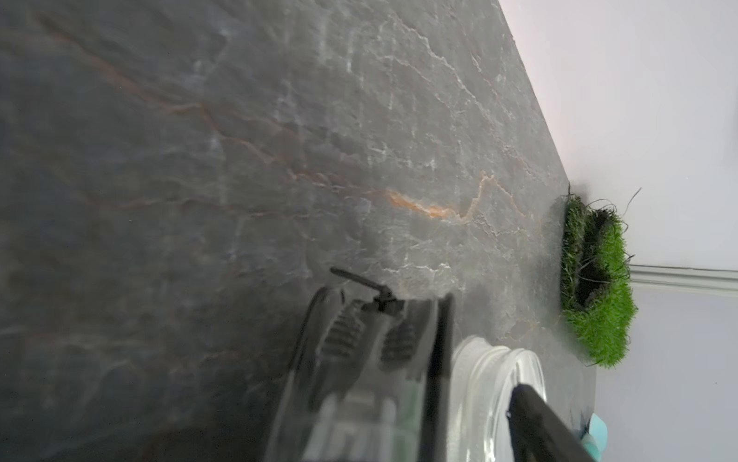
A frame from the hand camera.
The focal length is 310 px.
> Estimate the true distance between the point at (145, 96) and the point at (420, 120). Report lengths in centimeters.
About 11.9 centimetres.
> What's the spatial distance between the point at (69, 348) and the point at (486, 119)? Report lengths in centimeters.
About 23.6 centimetres.
> How far does the point at (69, 348) lie from the point of view of this shot? Report lengths in centimeters.
About 7.6 centimetres.
> Check: the point at (182, 375) nearer than 5 centimetres to camera?
No.
> What's the camera's distance to the point at (145, 96)? Report lengths in centimeters.
About 8.5 centimetres.
> How far into the scene is the point at (420, 120), counting from the camera? Report lengths in centimeters.
About 16.6 centimetres.
